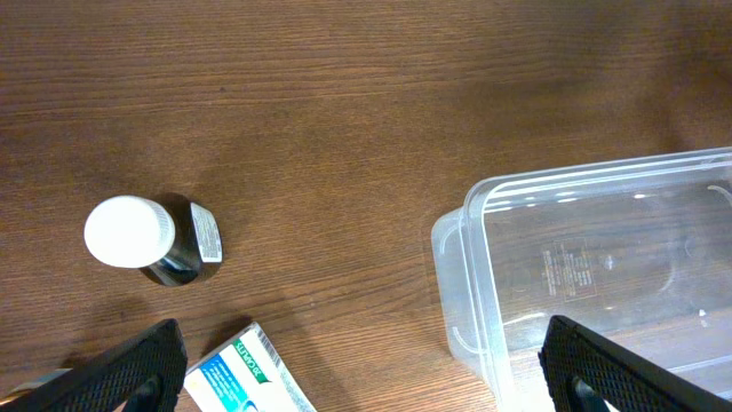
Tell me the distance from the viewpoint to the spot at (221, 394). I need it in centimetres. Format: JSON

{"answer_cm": 21.6}

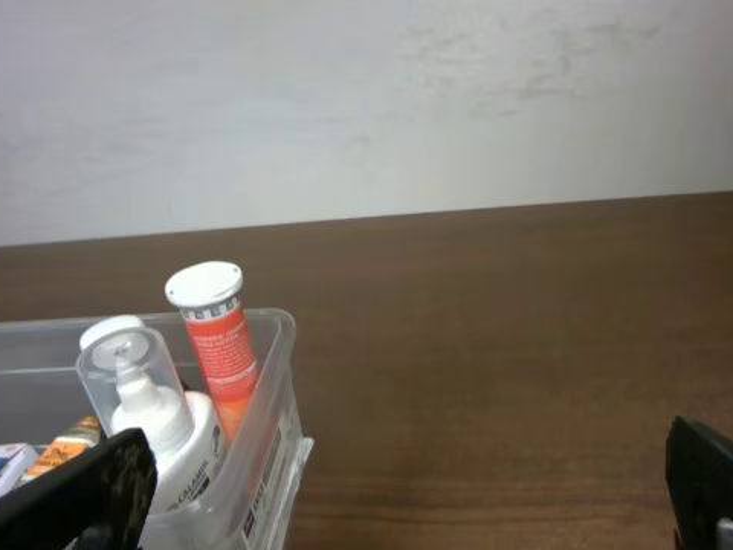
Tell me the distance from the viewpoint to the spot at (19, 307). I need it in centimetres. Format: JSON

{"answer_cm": 53.9}

